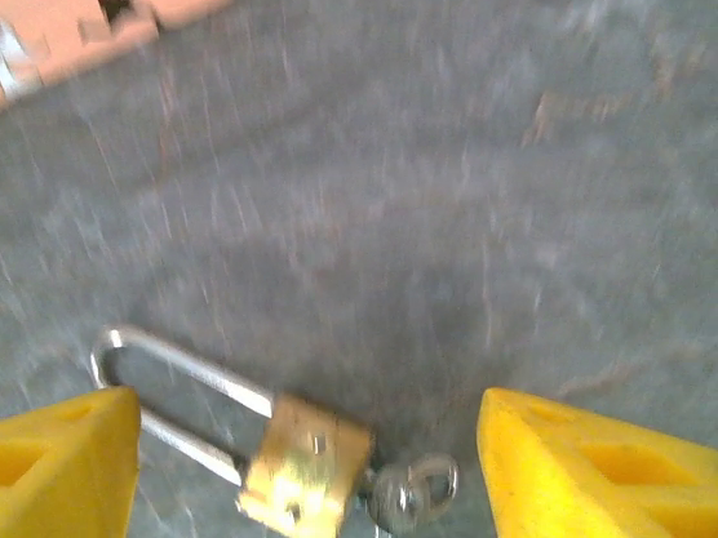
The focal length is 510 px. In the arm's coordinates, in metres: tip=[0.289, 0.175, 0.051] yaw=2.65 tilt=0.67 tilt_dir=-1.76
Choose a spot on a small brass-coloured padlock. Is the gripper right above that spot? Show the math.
Small brass-coloured padlock: at (309, 470)
Going straight down, the gripper lands at: (345, 385)
Offset right in the picture ≈ -0.006 m
Offset up in the picture ≈ -0.018 m
Picture right, in the arm's axes = (cos(yaw), sin(yaw)) = (cos(2.65), sin(2.65)) = (-0.882, 0.472)
Picture up, in the arm's axes = (-sin(yaw), cos(yaw)) = (-0.472, -0.882)
Move = offset right × picture right + offset up × picture up = -0.006 × (-0.882, 0.472) + (-0.018) × (-0.472, -0.882) = (0.014, 0.013) m
New position = tip + move = (0.289, 0.175) + (0.014, 0.013) = (0.303, 0.188) m
Distance to move = √(0.014² + 0.013²) = 0.019 m
Lined up (within 0.02 m)? 0.019 < 0.02, so yes
